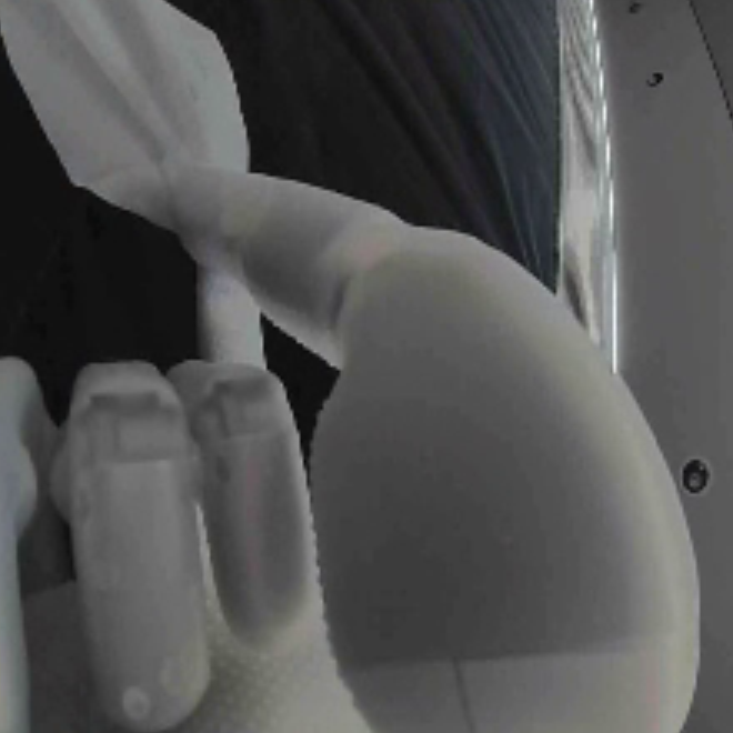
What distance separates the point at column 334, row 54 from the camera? 2.7 feet
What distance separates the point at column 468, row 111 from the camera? 4.0 feet
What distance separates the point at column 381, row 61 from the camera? 3.1 feet
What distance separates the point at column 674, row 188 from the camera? 4.7 feet
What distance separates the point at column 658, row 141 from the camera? 5.1 feet
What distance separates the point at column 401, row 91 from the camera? 3.2 feet
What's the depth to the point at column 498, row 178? 4.4 feet
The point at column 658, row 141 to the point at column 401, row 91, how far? 4.2 feet
